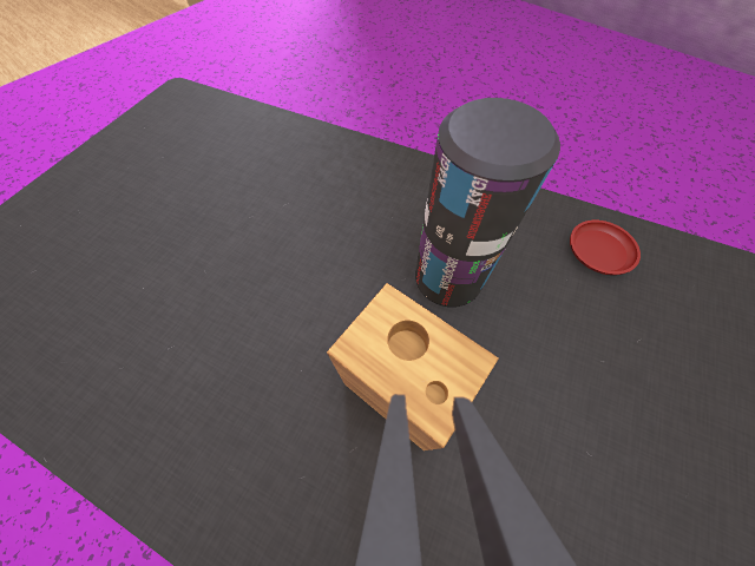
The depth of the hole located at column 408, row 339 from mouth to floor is 1.5 cm.
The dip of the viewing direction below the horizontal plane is 62°.
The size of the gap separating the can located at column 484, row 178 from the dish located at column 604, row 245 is 7.7 cm.
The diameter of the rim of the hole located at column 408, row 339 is 2.0 cm.
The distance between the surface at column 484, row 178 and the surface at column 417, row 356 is 9.0 cm.
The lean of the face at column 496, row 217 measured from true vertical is 0°.
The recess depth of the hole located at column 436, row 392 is 0.9 cm.
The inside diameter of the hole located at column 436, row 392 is 1.0 cm.
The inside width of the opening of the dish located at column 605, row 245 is 4.8 cm.
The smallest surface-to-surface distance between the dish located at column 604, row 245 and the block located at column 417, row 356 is 14.1 cm.
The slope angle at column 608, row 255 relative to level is 0°.
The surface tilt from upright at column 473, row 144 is 90°.
